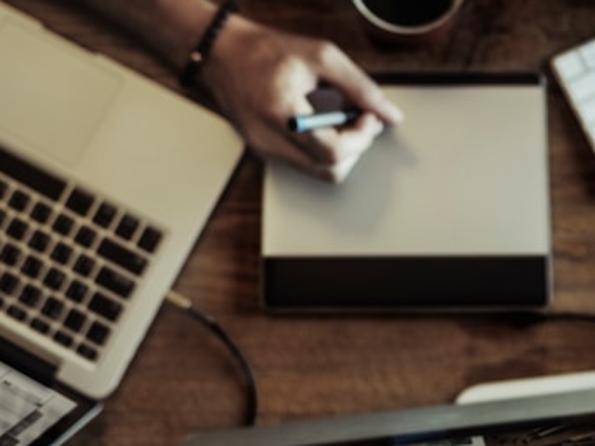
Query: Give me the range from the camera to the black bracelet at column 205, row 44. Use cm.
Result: 93.6 centimetres
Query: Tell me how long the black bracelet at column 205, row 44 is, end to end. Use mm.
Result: 72 millimetres
